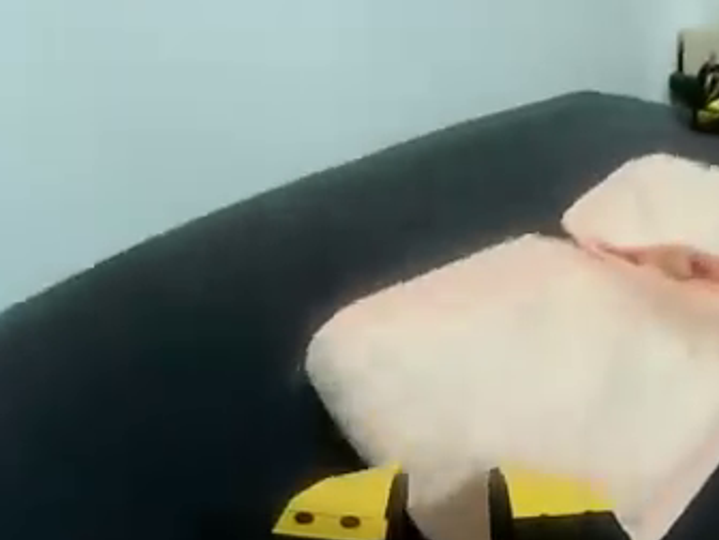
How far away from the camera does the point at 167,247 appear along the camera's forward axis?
1.387 feet

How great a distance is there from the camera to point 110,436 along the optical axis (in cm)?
21.8

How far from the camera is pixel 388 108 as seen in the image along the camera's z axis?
0.556m

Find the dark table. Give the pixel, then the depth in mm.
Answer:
(138,376), 260 mm

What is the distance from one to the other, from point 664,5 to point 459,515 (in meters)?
1.271

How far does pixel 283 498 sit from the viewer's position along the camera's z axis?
0.562ft

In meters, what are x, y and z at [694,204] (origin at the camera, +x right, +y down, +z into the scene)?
(0.235, -0.048, 0.255)

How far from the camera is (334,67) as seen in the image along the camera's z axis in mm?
496

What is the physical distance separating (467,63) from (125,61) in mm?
458

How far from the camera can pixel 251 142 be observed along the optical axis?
1.569 ft

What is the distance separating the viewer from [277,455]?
0.192 metres

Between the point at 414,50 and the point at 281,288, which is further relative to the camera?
the point at 414,50

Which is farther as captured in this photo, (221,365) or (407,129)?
(407,129)

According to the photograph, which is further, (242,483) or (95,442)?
(95,442)

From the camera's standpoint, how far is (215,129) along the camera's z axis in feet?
1.478

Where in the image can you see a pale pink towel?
(576, 343)

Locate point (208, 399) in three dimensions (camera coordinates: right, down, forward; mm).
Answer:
(-85, 69, 232)

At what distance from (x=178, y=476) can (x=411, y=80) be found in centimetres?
52.6

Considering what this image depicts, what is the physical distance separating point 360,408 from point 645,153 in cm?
44.4
